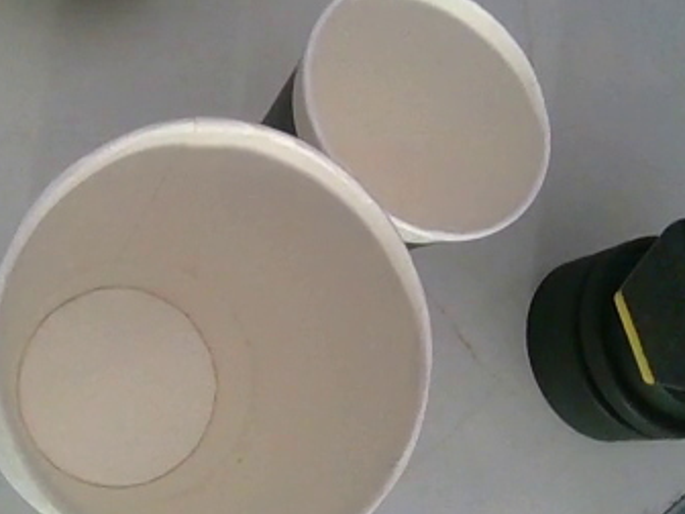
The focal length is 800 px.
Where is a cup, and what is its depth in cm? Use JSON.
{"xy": [278, 317], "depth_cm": 21.4}
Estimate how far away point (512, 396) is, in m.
0.366
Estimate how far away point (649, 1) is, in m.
0.472
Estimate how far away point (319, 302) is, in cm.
19.5
